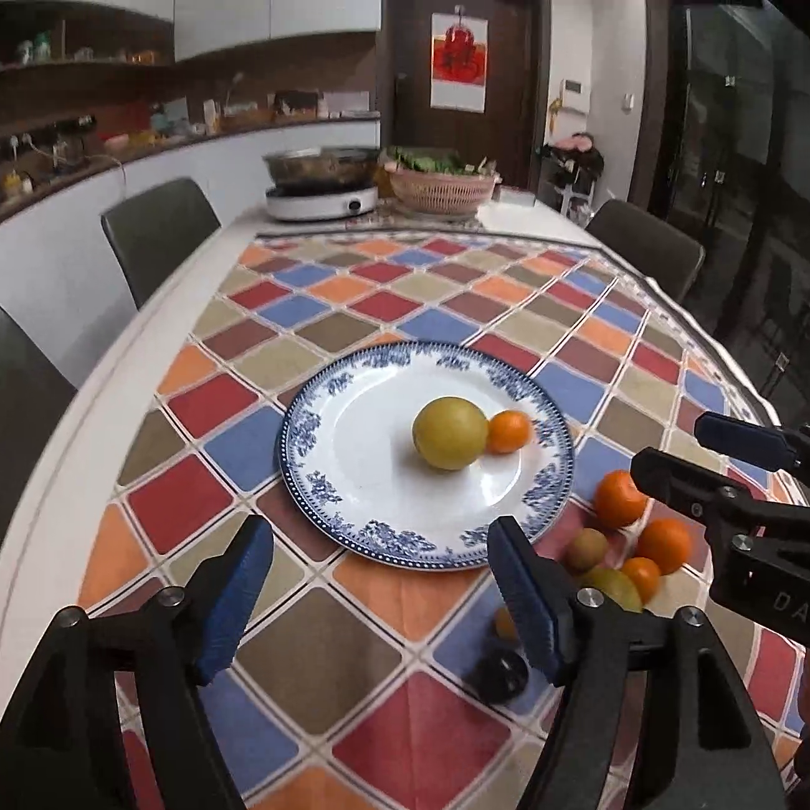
If the yellow-green round fruit @ [452, 425] and the small orange @ [618, 501] were swept leftward together in the camera's view, which of the yellow-green round fruit @ [452, 425] or the small orange @ [618, 501] would be at the back, liable to be bumped from behind?
(A) the small orange (B) the yellow-green round fruit
(A) the small orange
Which side, right or left, should the arm veer to avoid clipping the small orange @ [618, 501]?
(A) right (B) left
(B) left
A snug case is made for the yellow-green round fruit @ [452, 425] and another for the blue-and-white plate @ [351, 465]. Which case should the gripper reach for to store the yellow-green round fruit @ [452, 425], the smaller box or the bigger box?
(A) the smaller box (B) the bigger box
(A) the smaller box
